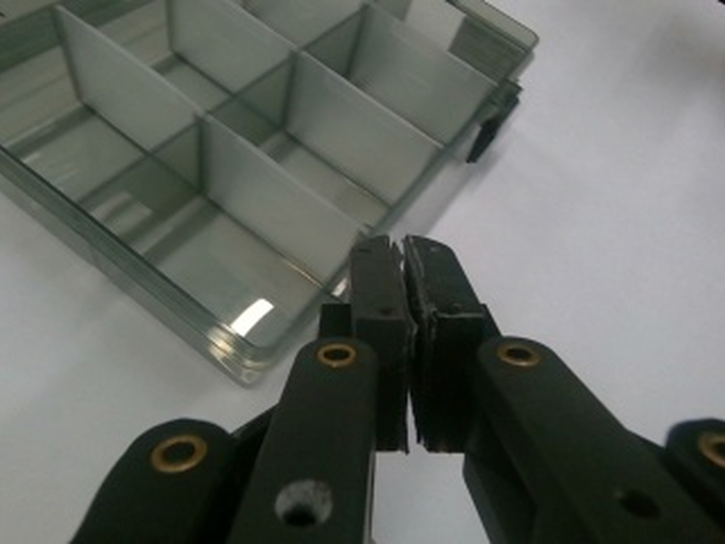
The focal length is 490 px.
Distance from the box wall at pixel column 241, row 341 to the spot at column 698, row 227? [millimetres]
Around 253 mm
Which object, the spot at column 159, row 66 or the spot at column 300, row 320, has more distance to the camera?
The spot at column 159, row 66
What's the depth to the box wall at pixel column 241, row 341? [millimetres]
Around 120 mm
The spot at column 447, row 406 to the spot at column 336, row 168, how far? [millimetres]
Around 147 mm
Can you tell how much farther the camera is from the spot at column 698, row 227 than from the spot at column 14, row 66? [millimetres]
Around 101 mm
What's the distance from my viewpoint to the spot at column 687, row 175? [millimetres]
Around 281 mm
